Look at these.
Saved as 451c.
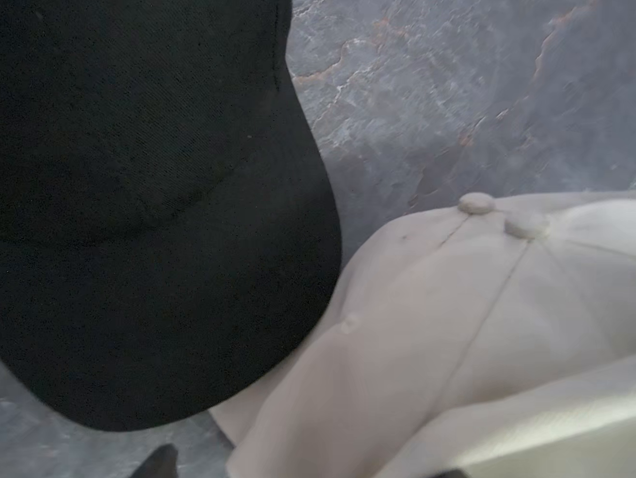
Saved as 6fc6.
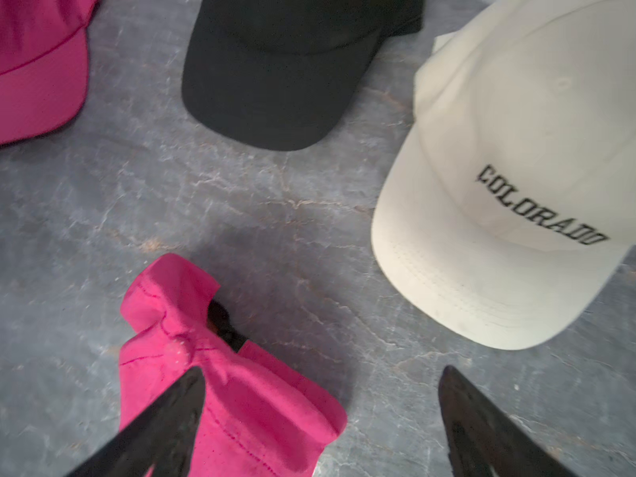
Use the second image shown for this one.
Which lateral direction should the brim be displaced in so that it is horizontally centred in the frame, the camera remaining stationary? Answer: Left
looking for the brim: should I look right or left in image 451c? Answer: Left
